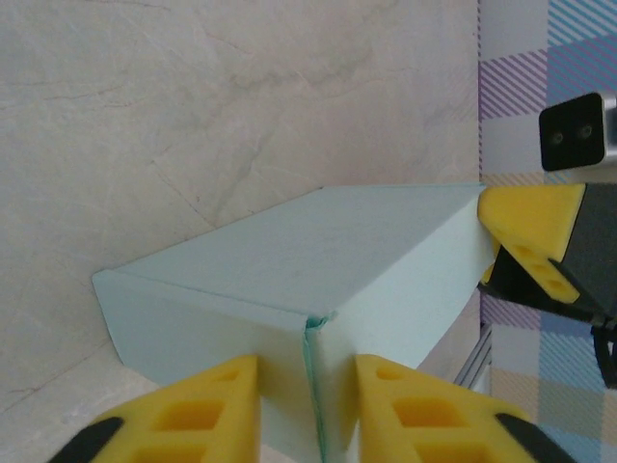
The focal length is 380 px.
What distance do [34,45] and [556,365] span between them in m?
0.77

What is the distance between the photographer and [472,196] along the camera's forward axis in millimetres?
168

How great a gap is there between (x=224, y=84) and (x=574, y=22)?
0.57 meters

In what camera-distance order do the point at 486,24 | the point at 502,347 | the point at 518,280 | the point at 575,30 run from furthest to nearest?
the point at 502,347
the point at 486,24
the point at 575,30
the point at 518,280

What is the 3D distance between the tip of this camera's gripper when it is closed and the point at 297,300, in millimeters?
19

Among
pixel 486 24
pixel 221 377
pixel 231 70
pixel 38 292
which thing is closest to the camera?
pixel 221 377

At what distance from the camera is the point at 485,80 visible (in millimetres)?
593

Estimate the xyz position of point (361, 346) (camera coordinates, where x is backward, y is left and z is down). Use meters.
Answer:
(-0.094, -0.014, 0.028)

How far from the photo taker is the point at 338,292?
0.10m

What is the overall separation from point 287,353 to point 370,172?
23.7 cm

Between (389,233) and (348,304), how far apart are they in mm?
53

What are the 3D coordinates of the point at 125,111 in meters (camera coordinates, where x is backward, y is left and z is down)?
(-0.147, 0.069, -0.048)

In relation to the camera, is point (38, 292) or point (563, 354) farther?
point (563, 354)

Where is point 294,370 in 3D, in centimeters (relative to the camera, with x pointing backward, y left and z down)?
(-8.5, 0.2, 3.1)

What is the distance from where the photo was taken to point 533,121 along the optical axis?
567 millimetres

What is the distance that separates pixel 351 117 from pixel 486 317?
0.55 m

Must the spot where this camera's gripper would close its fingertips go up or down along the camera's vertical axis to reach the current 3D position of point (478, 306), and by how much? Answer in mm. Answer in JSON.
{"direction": "down", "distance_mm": 81}

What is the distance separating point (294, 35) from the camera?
22.2 cm

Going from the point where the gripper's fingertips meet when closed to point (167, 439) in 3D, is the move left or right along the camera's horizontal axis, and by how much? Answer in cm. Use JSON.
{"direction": "left", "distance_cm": 2.2}

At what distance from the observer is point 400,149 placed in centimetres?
34.3

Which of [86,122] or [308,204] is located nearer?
[86,122]

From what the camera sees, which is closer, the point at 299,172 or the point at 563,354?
the point at 299,172

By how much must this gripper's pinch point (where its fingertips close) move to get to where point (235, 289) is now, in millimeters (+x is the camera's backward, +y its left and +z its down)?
(-13, 20, -19)

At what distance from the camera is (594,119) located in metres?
0.21

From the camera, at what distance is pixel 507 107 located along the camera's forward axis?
583 millimetres

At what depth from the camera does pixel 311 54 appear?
23.6 cm

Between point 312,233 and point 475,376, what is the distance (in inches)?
22.67
